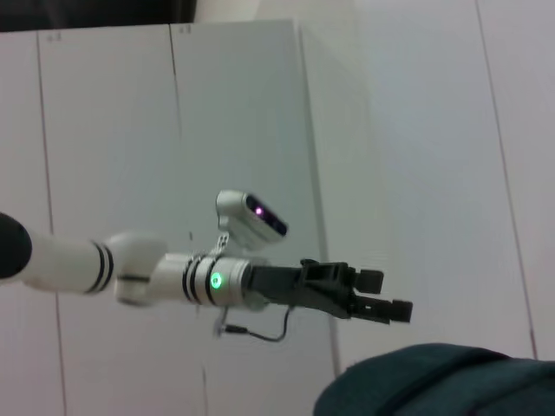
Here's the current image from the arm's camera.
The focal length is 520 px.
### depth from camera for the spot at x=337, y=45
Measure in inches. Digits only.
49.9

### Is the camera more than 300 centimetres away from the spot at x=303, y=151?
nope

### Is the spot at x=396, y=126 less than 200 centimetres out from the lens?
yep

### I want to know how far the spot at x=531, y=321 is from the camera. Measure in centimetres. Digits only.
68.9

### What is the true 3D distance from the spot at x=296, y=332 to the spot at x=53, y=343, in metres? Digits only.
0.653

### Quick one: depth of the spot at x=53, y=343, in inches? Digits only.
55.7

